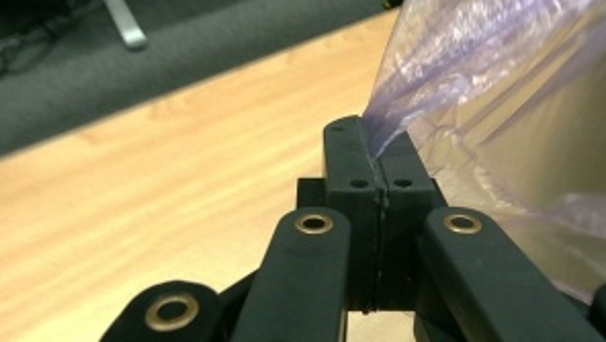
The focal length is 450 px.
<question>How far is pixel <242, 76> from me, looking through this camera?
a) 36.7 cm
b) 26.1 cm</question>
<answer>a</answer>
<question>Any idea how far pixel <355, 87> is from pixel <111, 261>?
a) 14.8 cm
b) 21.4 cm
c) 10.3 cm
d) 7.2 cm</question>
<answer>b</answer>
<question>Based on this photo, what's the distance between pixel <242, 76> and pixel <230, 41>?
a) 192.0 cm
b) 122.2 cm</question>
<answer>b</answer>
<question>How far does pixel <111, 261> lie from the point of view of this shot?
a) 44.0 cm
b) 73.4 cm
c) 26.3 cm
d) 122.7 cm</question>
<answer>c</answer>
